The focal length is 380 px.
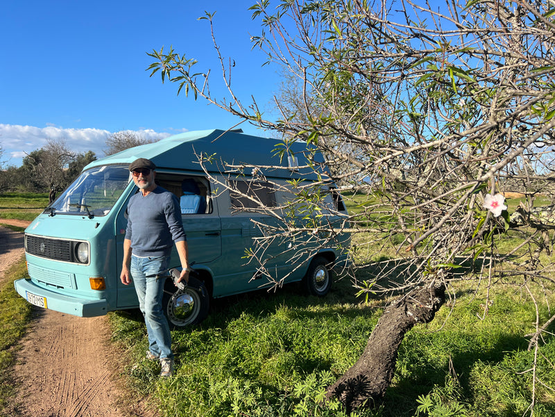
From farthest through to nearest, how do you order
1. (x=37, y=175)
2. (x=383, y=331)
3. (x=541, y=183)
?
(x=37, y=175), (x=383, y=331), (x=541, y=183)

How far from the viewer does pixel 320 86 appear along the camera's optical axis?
2.98 meters

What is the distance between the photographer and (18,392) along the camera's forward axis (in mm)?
3611

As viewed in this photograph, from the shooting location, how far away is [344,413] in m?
2.79

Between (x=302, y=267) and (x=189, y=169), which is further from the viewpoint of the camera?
(x=302, y=267)

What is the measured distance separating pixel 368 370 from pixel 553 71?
8.79 ft

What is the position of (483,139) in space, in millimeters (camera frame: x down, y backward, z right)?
(-369, -2021, 1103)

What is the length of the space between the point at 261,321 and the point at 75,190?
3123 millimetres

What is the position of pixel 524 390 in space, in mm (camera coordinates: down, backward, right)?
(1735, -3604, 2357)

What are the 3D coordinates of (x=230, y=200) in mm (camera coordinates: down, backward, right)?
(-120, -5695, -705)

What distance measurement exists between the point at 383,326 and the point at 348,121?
7.40 ft

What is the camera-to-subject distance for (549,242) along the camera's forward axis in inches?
101

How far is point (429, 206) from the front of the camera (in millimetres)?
2229

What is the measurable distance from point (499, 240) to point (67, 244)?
14.4 ft

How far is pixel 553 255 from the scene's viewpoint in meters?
7.16

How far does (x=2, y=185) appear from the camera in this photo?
30.2m

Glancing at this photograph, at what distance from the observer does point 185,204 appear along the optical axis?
529 centimetres

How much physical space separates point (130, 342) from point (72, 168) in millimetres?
40057

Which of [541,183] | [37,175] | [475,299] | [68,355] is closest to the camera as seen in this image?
[541,183]

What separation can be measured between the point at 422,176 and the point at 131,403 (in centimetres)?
322

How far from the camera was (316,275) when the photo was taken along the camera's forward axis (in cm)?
714

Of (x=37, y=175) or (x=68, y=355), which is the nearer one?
(x=68, y=355)

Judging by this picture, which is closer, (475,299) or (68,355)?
(68,355)
